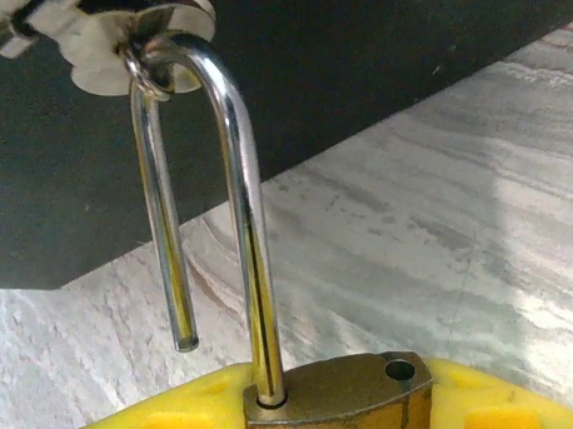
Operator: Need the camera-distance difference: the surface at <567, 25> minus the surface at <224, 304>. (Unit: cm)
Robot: -3.8 cm
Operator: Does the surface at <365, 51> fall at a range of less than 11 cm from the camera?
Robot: yes
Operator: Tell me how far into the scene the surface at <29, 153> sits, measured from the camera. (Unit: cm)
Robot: 9.0 cm
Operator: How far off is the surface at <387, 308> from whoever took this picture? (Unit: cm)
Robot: 10.3 cm
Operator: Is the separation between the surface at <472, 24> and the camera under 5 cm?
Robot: no
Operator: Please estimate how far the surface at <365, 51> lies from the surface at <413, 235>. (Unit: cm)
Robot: 4.0 cm
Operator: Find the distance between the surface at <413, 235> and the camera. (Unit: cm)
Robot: 10.2 cm
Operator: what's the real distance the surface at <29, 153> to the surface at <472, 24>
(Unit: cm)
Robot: 8.2 cm
